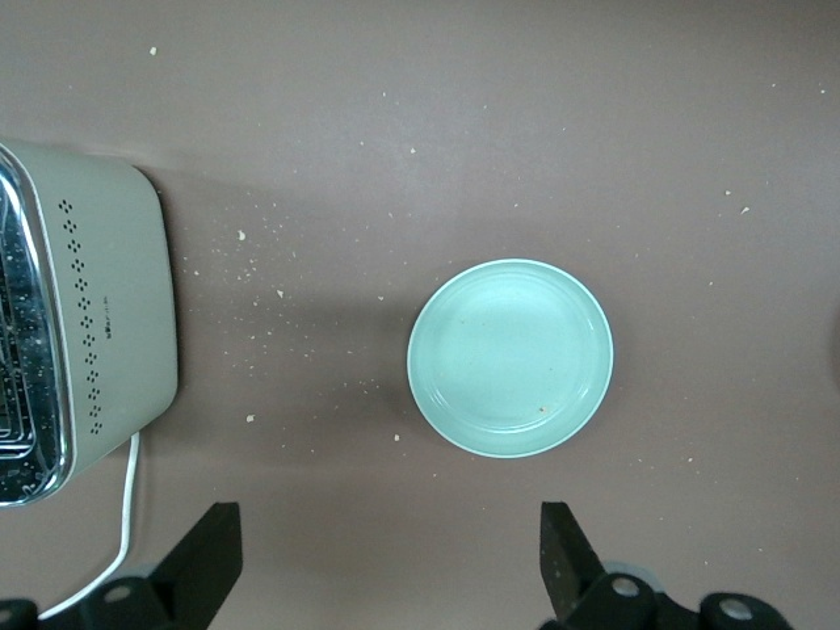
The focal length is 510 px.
The physical width of the mint-green plate @ (512,340) comes out to 7.8 in.
The mint-green plate @ (512,340) appears at a camera distance of 19.8 in.
